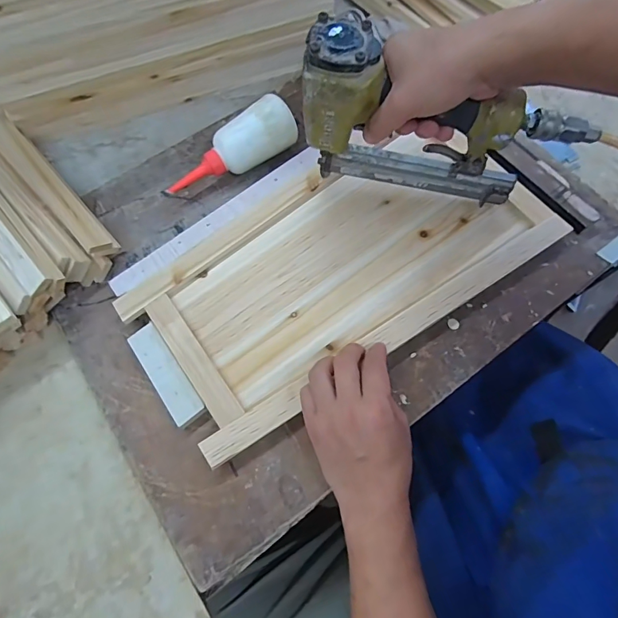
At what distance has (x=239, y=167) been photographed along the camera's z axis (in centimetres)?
48.9

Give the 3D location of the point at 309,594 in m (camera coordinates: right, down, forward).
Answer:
(0.001, 0.336, 0.480)

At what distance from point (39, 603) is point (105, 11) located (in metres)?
0.589

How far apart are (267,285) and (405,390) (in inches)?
7.18

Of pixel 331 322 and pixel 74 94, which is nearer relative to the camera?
pixel 331 322

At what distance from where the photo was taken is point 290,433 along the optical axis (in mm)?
401

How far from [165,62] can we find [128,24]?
5.8cm

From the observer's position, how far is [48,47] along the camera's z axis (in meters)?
0.449

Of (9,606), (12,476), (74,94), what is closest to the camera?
(9,606)

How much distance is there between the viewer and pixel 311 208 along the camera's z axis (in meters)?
0.477

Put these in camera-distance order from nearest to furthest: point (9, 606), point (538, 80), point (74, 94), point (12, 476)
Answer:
point (538, 80), point (9, 606), point (12, 476), point (74, 94)

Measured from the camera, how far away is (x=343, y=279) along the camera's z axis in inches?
17.71

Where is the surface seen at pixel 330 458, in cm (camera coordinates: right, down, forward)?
(1.9, 13.0, 35.4)

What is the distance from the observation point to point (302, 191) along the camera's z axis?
1.581ft

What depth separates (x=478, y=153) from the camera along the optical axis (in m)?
0.397

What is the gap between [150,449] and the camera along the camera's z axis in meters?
0.399

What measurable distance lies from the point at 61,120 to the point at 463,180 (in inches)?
19.66

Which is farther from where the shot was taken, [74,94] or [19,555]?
[74,94]

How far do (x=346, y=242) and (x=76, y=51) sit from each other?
0.376 m

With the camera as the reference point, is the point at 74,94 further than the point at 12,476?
Yes

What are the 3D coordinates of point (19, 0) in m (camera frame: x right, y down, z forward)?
(-0.288, -0.307, 0.406)

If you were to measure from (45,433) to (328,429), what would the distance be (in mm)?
296

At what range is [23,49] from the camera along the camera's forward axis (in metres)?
0.441
